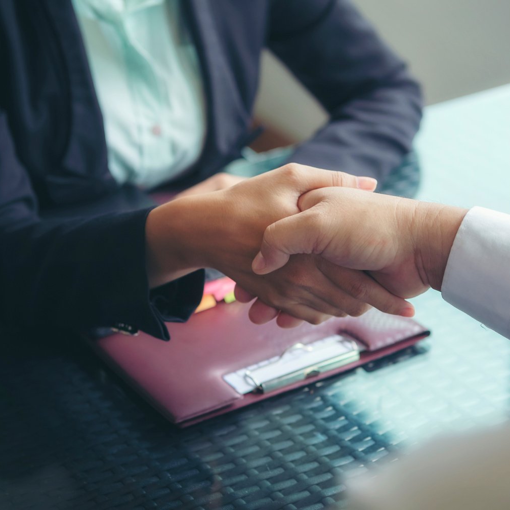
- Is the gap between the camera and the pink leather folder smaller than 0.7 m?
(1) Yes
(2) No
- (2) No
- Estimate depth: the metal clip on clipboard.
(1) 1.891 m
(2) 0.464 m
(3) 0.937 m
- (3) 0.937 m
- What depth would a depth sensor at the camera report for the jacket cuff at 140,294?
(1) 0.567 m
(2) 0.961 m
(3) 0.334 m
- (2) 0.961 m
- What's the distance between the pink leather folder at 240,348 and the metal clip on clipboard at 295,364?
(1) 0.180 m
(2) 0.032 m
(3) 0.057 m
(4) 0.101 m
- (3) 0.057 m
- Depth of the point at 39,311 from the viewer?
(1) 0.683 m
(2) 1.006 m
(3) 0.464 m
- (2) 1.006 m
- The white shirt cuff at 497,268 is how far from the camera?
(1) 1.475 m
(2) 0.886 m
(3) 2.455 m
(4) 4.086 m
- (2) 0.886 m
- Quick check: how far is the jacket cuff at 140,294 from the white shirt cuff at 497,268?
(1) 0.066 m
(2) 0.306 m
(3) 0.142 m
- (2) 0.306 m
